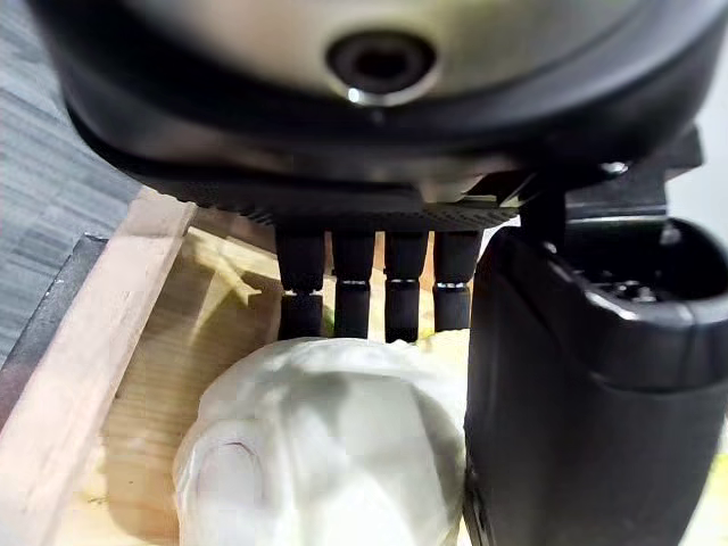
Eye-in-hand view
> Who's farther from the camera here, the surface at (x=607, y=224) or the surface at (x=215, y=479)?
the surface at (x=215, y=479)
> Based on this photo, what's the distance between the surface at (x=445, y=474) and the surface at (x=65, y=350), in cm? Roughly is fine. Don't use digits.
ten centimetres
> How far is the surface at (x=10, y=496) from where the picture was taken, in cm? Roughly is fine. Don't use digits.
seven centimetres
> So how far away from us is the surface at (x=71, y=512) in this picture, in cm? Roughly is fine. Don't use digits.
seven centimetres
